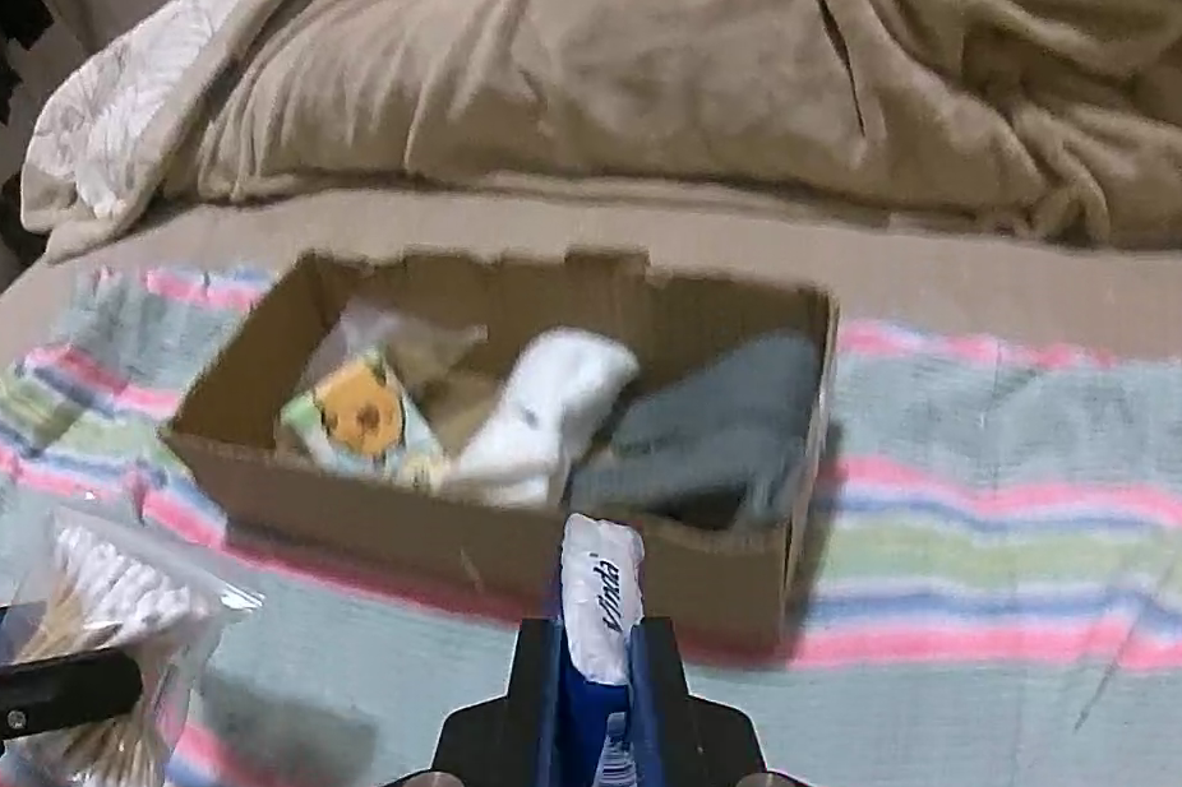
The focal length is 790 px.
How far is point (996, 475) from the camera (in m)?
0.301
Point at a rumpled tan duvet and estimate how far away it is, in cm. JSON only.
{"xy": [860, 22], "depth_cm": 40.4}
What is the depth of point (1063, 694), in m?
0.207
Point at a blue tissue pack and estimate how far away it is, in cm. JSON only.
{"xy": [599, 609], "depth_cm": 12.1}
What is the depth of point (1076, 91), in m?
0.384
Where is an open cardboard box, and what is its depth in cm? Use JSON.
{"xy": [478, 519], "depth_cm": 24.7}
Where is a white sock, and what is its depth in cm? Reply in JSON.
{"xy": [554, 417], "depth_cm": 30.5}
